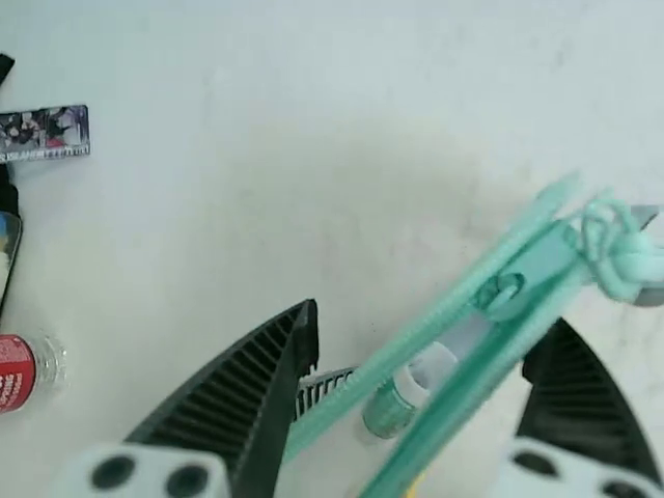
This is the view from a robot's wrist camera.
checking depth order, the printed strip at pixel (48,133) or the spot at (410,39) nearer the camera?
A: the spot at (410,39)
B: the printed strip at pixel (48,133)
A
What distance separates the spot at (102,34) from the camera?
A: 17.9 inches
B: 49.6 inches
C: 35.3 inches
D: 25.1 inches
A
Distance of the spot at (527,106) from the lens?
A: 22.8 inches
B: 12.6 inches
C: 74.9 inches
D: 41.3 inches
B
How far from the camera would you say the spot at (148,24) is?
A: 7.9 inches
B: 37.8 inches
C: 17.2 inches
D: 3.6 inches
C
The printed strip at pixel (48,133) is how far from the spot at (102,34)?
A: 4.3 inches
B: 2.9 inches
A
